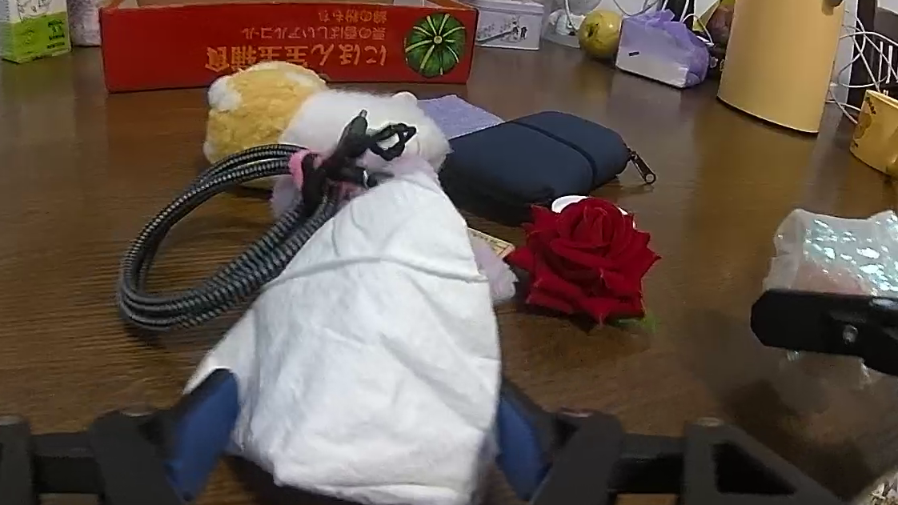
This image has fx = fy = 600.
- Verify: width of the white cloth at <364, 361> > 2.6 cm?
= Yes.
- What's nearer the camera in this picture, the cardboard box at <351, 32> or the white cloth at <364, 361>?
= white cloth
